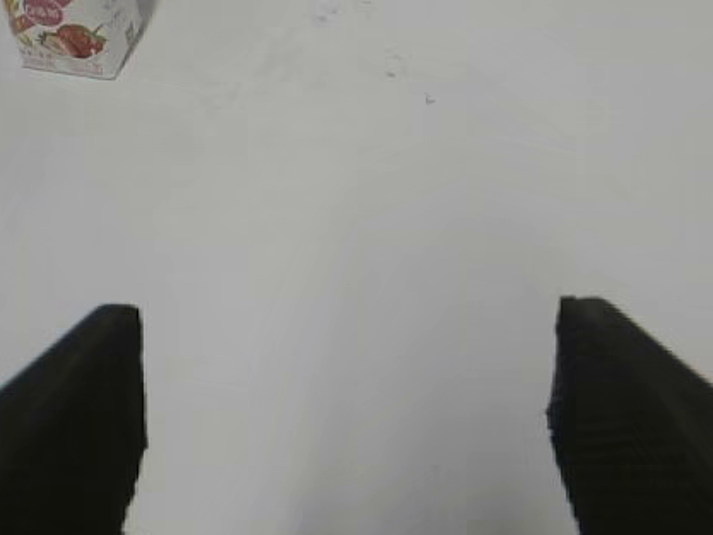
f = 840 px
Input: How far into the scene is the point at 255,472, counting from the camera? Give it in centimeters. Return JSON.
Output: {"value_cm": 35}
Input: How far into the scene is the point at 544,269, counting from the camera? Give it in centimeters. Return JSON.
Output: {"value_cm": 40}
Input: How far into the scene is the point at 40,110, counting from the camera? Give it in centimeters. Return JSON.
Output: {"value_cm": 45}
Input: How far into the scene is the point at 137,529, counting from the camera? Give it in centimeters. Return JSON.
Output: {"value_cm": 34}
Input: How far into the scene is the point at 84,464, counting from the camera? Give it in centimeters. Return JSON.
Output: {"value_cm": 10}
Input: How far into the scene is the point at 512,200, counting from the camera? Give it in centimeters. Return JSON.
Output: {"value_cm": 42}
